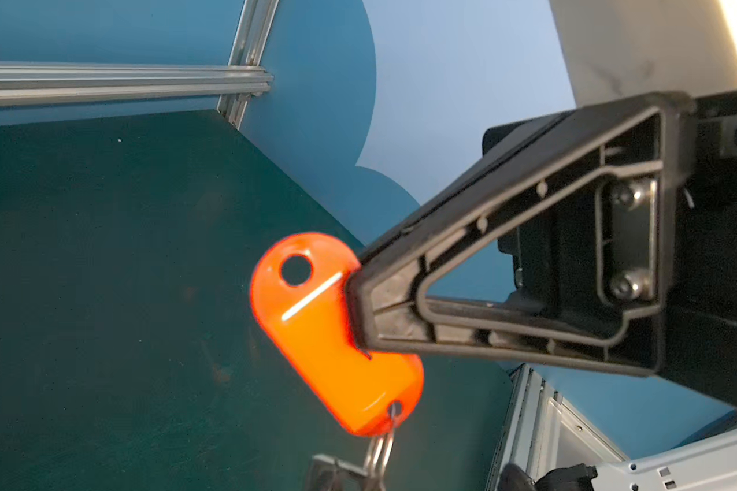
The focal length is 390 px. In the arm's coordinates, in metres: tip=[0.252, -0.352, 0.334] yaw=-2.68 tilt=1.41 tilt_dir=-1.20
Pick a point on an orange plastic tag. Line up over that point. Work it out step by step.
Orange plastic tag: pixel (329, 334)
Spot straight below the gripper: below the image
Offset right in the image ≈ -0.034 m
Offset up in the image ≈ 0.013 m
Image right, in the arm's axes = (cos(yaw), sin(yaw)) = (cos(-2.68), sin(-2.68)) = (-0.895, -0.445)
Image up, in the arm's axes = (-sin(yaw), cos(yaw)) = (0.445, -0.895)
Move = offset right · image right + offset up · image up = -0.034 · (-0.895, -0.445) + 0.013 · (0.445, -0.895) = (0.036, 0.003) m
New position = tip + move = (0.252, -0.352) + (0.036, 0.003) = (0.288, -0.349) m
Distance to move = √(0.036² + 0.003²) = 0.036 m
Lined up before moving (within 0.02 m)? 0.036 ≥ 0.02, so no
